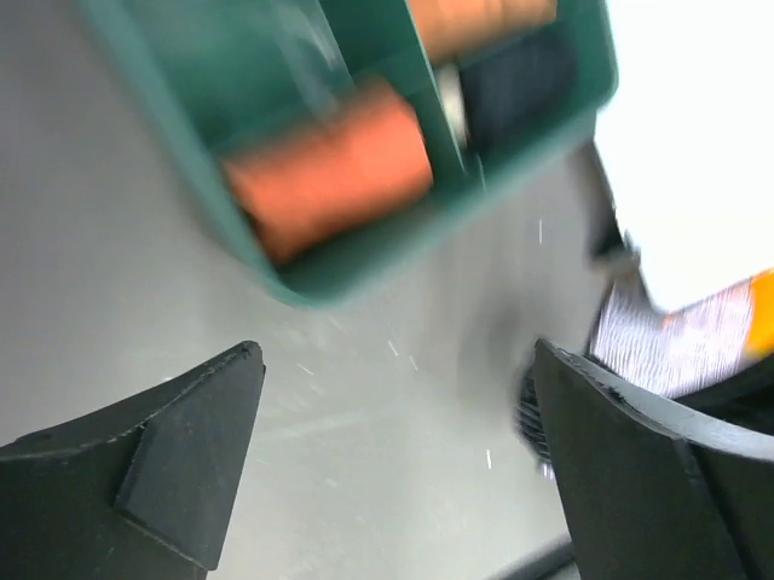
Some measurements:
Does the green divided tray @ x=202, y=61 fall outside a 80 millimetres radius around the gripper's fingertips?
yes
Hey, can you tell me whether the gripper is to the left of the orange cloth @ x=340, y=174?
no
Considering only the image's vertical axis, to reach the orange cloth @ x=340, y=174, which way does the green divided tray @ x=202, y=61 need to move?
down
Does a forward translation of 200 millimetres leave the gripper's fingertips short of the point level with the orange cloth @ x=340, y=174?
no
